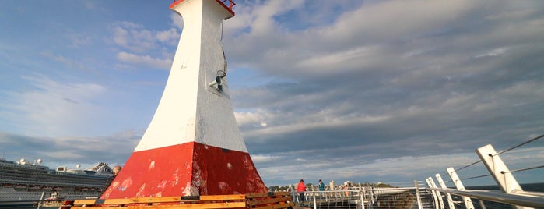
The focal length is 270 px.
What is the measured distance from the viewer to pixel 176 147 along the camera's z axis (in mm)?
8508

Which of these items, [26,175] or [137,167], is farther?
[26,175]

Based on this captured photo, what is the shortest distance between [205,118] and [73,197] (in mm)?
54472

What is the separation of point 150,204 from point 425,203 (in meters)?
9.24

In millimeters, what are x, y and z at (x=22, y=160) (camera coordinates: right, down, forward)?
(-40538, 9058, 44625)

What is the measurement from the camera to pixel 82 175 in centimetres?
5016

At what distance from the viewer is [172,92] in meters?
10.1

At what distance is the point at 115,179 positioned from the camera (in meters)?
9.54

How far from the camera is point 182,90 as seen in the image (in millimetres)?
9773

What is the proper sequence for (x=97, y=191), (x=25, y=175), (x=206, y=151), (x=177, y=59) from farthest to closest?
(x=97, y=191), (x=25, y=175), (x=177, y=59), (x=206, y=151)

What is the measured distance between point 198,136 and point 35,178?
169 feet

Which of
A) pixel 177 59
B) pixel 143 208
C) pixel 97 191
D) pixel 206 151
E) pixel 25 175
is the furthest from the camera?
pixel 97 191

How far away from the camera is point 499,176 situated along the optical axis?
2.90m

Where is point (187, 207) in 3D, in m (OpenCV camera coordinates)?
(-1.86, 2.25, 6.02)

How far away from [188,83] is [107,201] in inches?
176

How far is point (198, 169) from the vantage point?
26.0 ft

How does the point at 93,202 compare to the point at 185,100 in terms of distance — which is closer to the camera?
the point at 93,202

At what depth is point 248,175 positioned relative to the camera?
32.0 feet

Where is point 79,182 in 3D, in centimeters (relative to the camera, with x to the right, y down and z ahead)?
(-3497, 1409, 4988)

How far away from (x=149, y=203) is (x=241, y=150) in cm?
424

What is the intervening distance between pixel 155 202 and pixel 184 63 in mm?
5721

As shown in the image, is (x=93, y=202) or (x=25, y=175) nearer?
(x=93, y=202)
